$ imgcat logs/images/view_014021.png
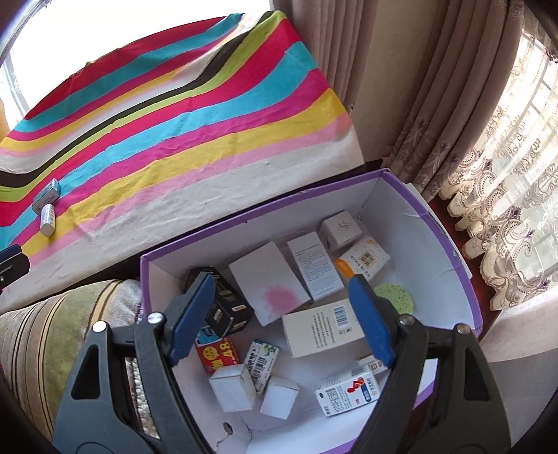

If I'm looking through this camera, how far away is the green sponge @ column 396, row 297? 0.251 meters
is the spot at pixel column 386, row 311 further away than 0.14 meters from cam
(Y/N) N
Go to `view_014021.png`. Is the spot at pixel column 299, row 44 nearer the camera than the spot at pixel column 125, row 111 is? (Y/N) Y
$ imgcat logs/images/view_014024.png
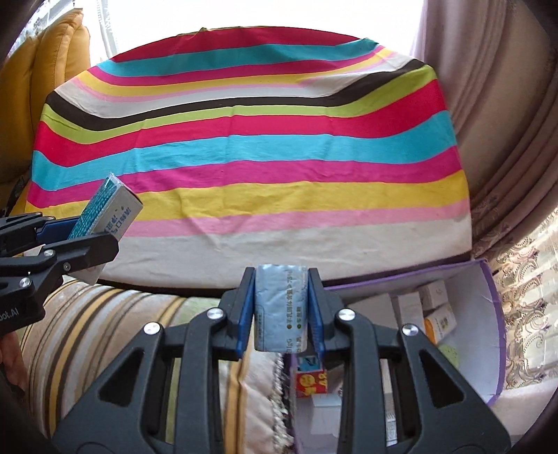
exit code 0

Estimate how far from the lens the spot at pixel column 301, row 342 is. 0.090 meters
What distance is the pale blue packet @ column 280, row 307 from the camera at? 0.095 meters
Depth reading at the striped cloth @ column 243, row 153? 0.290 meters
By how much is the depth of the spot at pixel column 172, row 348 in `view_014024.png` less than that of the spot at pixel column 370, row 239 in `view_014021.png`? 0.224 meters
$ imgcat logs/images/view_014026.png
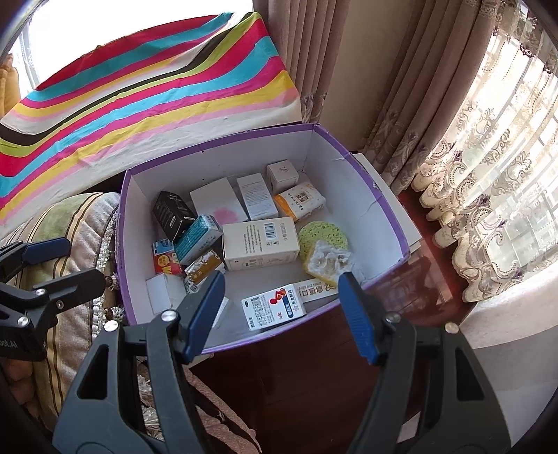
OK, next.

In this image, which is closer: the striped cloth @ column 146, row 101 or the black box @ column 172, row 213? The black box
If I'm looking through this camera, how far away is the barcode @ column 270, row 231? 0.278 meters
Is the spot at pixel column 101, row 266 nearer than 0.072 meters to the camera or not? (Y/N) N
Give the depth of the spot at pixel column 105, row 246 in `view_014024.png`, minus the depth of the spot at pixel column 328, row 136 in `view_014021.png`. -0.179 meters
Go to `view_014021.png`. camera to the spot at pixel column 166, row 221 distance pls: 0.202 meters
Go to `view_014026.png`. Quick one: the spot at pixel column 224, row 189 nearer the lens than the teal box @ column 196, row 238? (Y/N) N
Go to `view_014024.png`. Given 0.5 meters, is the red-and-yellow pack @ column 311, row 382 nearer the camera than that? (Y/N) Y
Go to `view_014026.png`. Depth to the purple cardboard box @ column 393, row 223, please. 0.239 meters
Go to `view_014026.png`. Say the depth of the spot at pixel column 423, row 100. 0.570 meters
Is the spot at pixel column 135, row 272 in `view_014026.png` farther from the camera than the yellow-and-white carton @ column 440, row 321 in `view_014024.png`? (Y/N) N
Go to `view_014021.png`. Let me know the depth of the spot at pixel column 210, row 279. 0.108 meters
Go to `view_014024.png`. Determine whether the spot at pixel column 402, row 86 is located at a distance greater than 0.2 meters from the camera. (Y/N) Y
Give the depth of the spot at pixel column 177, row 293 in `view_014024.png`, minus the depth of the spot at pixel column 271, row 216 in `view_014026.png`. -0.119 meters
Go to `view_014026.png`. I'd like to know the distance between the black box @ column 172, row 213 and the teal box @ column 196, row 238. 0.056 meters
